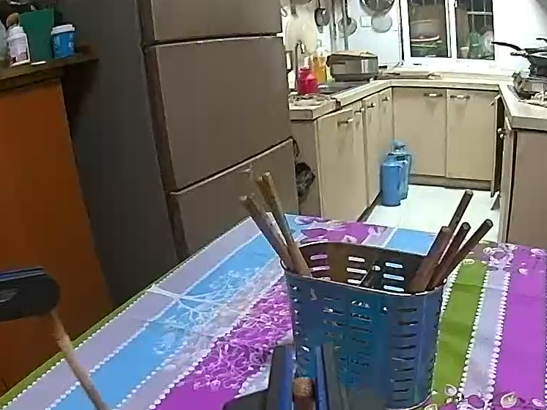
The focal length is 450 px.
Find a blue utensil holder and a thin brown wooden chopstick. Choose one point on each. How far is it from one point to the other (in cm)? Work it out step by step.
Blue utensil holder: at (356, 306), depth ~ 38.1 cm
Thin brown wooden chopstick: at (266, 183), depth ~ 35.5 cm
Difference in the image plane ~ 12.5 cm
Depth difference = 38.1 - 35.5 = 2.6 cm
Total distance = sqrt(difference in the image plane**2 + depth difference**2) = sqrt(12.5**2 + 2.6**2) = 12.8 cm
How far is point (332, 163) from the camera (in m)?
2.037
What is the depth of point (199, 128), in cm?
104.9
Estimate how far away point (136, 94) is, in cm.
95.5
